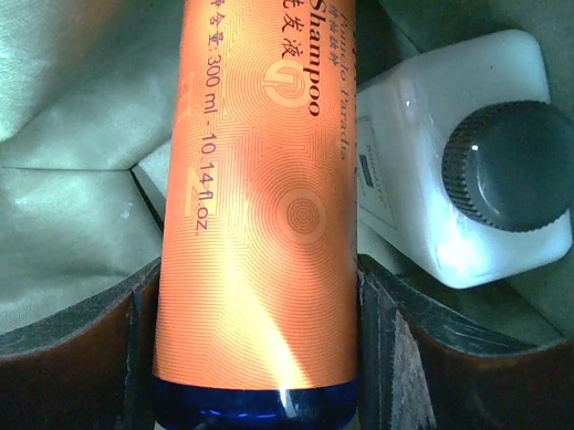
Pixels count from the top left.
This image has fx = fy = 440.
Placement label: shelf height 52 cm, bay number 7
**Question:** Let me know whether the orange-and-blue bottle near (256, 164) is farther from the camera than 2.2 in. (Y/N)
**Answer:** Y

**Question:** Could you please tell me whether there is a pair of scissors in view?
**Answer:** No, there isn't.

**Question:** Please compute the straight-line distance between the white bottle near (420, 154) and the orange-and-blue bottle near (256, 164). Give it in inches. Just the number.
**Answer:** 2.3

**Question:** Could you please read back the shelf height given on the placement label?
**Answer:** 52 cm

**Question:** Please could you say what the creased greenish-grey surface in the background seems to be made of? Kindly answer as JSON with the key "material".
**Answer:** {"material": "fabric"}

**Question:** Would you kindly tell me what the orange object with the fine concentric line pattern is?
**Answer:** It is a bottle of shampoo.

